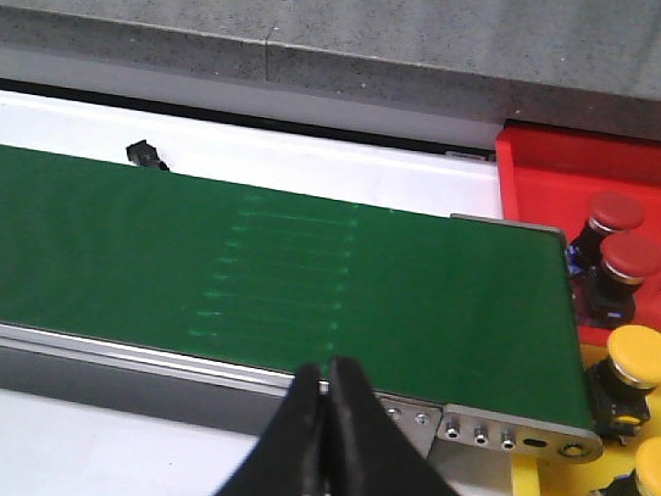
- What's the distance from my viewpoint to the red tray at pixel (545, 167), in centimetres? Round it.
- 57 cm from the camera.
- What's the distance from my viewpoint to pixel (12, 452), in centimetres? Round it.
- 35 cm from the camera.
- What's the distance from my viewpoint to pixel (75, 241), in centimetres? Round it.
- 37 cm from the camera.
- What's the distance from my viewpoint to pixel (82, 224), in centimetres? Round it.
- 38 cm from the camera.
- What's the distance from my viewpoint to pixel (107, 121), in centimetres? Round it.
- 59 cm from the camera.
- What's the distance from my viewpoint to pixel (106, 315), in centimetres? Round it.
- 33 cm from the camera.
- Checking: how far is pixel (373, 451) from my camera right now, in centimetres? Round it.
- Estimated at 8 cm.
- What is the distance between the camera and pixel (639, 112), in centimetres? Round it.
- The depth is 51 cm.
